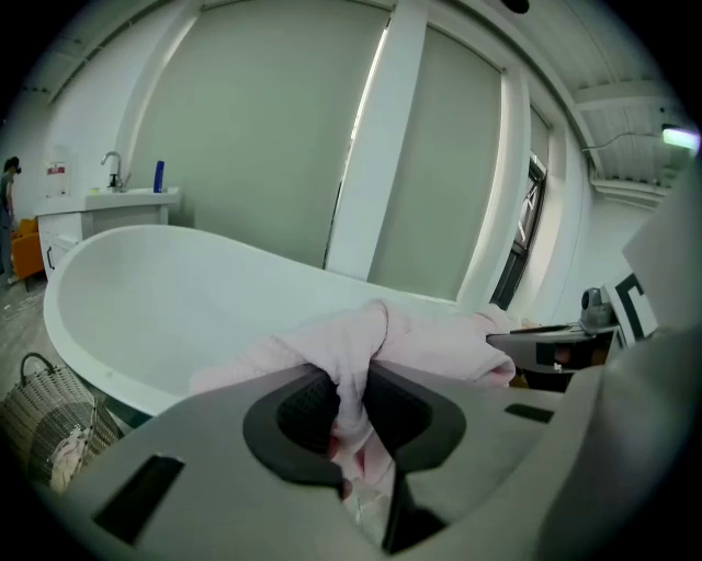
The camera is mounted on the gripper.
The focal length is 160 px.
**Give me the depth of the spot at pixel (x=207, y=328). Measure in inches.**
Depth: 22.9 inches.

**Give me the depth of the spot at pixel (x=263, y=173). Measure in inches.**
Depth: 28.3 inches.

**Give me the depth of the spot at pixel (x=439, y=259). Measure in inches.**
Depth: 39.9 inches.

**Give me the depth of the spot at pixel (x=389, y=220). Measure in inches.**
Depth: 35.0 inches.

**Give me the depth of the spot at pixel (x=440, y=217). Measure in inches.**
Depth: 36.0 inches.

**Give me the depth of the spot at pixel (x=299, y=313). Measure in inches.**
Depth: 29.2 inches.

